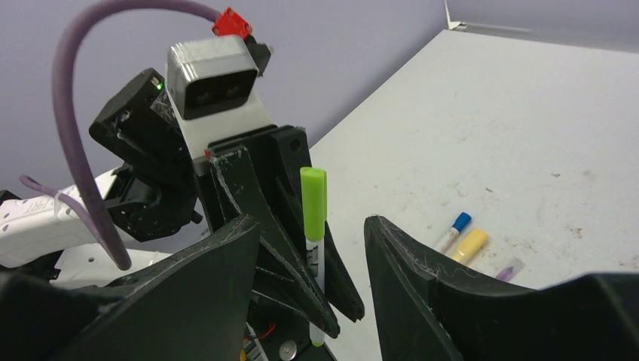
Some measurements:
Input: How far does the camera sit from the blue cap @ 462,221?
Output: 19.3 inches
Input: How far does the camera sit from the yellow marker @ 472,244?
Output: 18.1 inches
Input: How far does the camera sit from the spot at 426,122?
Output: 26.3 inches
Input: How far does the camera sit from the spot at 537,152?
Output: 20.4 inches
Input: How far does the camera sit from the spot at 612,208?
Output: 16.6 inches
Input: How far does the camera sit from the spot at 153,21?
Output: 21.0 inches
